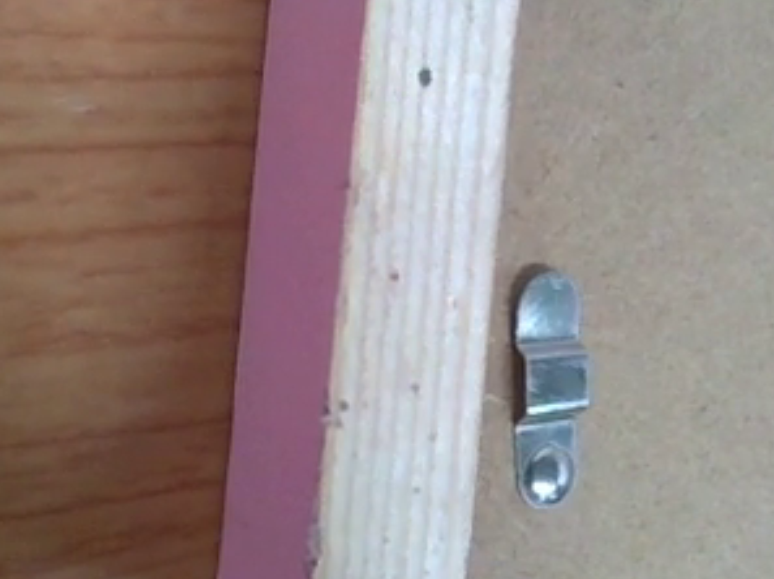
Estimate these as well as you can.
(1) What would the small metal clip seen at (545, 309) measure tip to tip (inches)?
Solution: 1.0 inches.
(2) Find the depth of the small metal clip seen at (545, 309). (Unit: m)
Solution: 0.109 meters.
